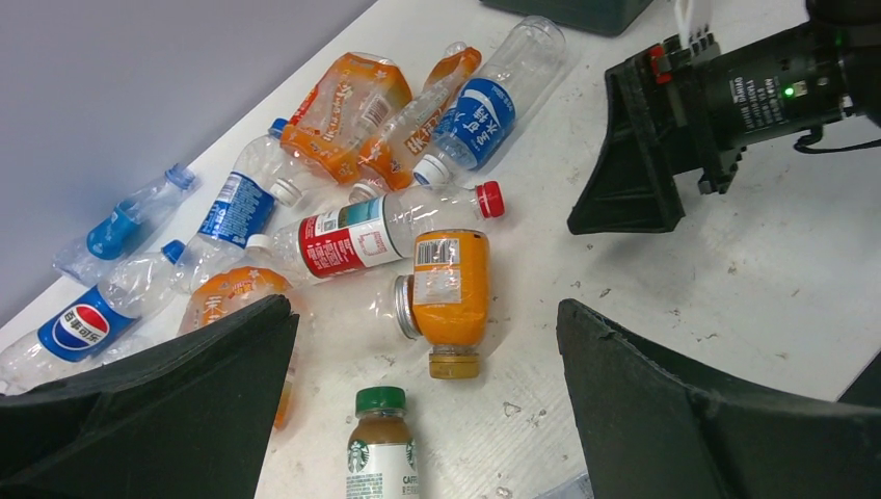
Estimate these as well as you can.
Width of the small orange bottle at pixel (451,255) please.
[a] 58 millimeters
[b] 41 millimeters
[a]
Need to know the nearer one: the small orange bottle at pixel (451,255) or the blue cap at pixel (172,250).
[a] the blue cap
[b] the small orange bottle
[b]
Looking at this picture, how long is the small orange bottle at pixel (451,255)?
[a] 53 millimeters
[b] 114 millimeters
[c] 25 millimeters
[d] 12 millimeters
[b]
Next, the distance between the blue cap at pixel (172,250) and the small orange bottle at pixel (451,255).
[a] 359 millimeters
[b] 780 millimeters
[a]
